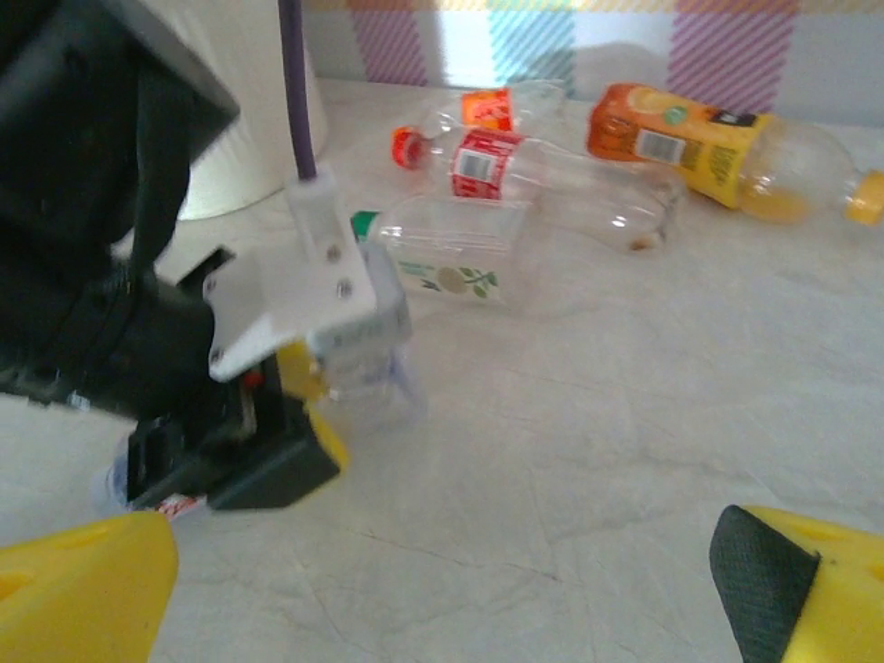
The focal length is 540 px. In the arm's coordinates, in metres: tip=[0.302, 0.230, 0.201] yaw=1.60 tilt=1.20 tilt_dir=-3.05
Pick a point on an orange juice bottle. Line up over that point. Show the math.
Orange juice bottle: pixel (775, 169)
Spot straight below the gripper: below the image
Offset right in the image ~ 0.200 m
Offset up in the image ~ 0.278 m
Image right, in the arm's axes = (cos(yaw), sin(yaw)) = (cos(1.60), sin(1.60)) = (-0.029, 1.000)
Image up, in the arm's axes = (-sin(yaw), cos(yaw)) = (-1.000, -0.029)
Move = offset right * image right + offset up * image up = 0.200 * (-0.029, 1.000) + 0.278 * (-1.000, -0.029) = (-0.284, 0.192) m
New position = tip + move = (0.302, 0.230) + (-0.284, 0.192) = (0.018, 0.422) m
Distance to move = sqrt((-0.284)**2 + 0.192**2) = 0.343 m
Lined up already (within 0.02 m)? 0.343 >= 0.02, so no
